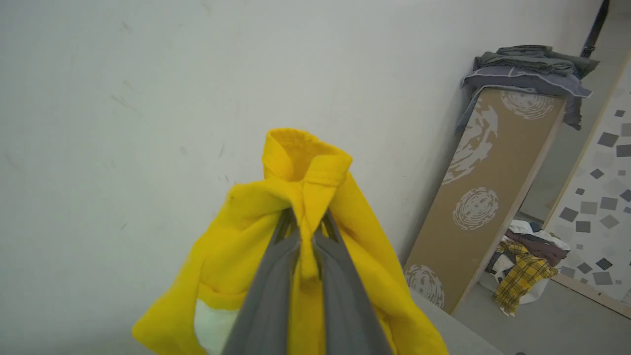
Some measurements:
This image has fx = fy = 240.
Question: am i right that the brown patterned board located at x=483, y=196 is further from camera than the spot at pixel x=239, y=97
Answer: yes

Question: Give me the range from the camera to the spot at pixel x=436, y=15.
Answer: roughly 71.3 cm

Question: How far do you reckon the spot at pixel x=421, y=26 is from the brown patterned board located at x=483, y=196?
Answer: roughly 61.8 cm

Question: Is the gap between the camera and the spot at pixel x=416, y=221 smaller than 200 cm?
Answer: yes

